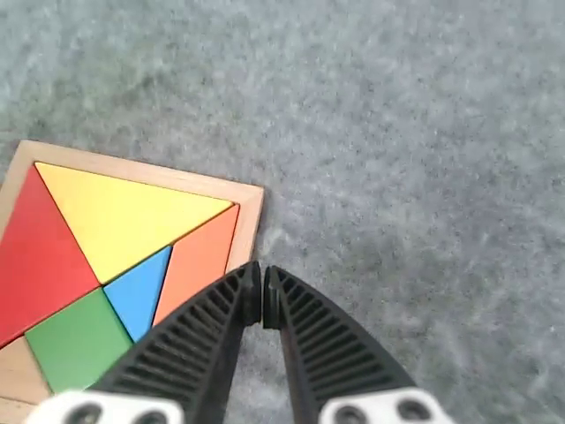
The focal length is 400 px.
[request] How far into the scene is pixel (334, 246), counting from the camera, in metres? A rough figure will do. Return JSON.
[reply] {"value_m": 0.20}
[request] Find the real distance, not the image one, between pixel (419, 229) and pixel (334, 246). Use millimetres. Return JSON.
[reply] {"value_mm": 45}
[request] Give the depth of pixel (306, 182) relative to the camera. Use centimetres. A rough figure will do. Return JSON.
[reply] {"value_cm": 21}
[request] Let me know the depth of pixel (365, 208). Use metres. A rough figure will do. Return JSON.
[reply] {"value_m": 0.21}
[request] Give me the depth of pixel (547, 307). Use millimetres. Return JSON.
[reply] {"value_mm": 195}
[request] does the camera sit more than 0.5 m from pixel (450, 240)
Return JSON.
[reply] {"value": false}
